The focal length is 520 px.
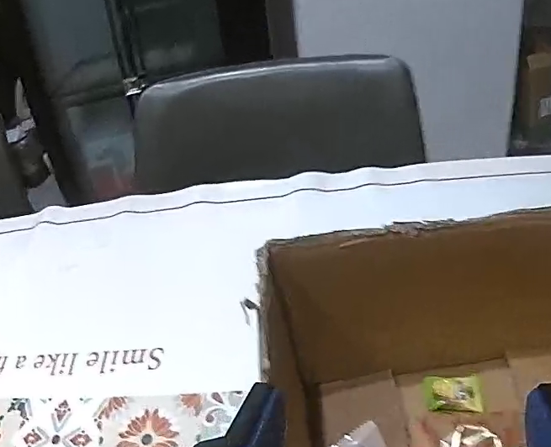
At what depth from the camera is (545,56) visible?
1.276 meters

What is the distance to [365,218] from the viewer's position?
544 mm

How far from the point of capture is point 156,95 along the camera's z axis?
0.657 metres

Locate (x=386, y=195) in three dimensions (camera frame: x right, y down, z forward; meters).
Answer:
(0.124, -0.032, 0.572)

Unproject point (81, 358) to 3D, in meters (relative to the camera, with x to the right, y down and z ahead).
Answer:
(-0.190, 0.121, 0.458)

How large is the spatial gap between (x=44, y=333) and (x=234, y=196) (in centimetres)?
26.7

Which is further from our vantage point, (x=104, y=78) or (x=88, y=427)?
(x=104, y=78)

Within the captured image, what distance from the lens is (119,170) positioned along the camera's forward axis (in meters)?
1.701

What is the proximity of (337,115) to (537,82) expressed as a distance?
98.8 cm

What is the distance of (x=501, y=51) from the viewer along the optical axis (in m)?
1.259

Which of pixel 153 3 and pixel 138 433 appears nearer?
pixel 138 433

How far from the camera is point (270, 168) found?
65.8cm

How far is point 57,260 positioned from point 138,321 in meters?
0.171

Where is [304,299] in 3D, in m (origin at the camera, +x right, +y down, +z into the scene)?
(0.017, 0.047, 0.317)

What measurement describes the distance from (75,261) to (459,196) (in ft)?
1.461

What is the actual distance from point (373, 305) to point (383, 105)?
1.219 feet

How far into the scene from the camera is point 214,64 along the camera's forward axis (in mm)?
1453

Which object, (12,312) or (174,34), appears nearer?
(12,312)

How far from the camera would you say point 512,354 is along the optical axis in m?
0.356

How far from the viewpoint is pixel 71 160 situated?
1635 mm

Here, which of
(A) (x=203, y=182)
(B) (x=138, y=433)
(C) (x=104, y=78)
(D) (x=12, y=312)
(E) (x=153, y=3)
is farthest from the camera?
(C) (x=104, y=78)

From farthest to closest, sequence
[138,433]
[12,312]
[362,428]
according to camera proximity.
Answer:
[12,312] > [138,433] > [362,428]

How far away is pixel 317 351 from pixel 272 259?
94 millimetres
